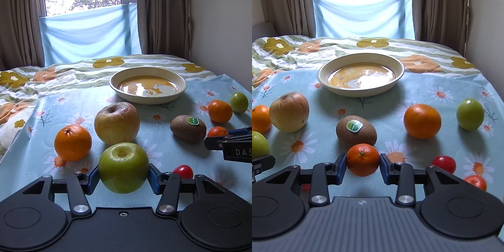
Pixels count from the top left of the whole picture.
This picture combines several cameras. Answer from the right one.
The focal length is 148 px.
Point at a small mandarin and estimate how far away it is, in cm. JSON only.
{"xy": [363, 159], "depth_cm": 12.2}
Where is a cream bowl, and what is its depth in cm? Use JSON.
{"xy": [360, 92], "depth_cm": 26.3}
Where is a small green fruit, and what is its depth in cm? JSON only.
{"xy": [470, 114], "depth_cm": 19.1}
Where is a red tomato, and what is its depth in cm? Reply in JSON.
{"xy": [443, 164], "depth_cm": 15.8}
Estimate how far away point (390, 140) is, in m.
0.220
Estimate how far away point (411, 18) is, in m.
1.188
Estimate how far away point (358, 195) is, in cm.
16.4
